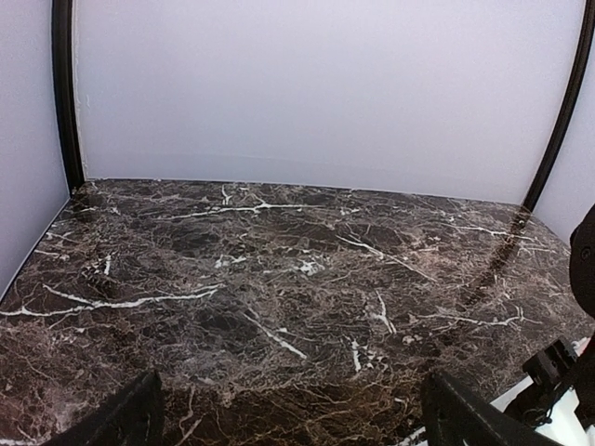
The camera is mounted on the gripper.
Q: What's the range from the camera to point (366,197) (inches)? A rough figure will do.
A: roughly 25 in
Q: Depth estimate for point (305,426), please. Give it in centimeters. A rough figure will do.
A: roughly 24 cm
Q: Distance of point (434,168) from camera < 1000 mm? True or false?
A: true
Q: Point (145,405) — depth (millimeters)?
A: roughly 75 mm
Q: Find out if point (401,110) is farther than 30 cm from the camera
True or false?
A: true
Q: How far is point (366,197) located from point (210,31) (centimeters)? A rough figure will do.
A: roughly 43 cm
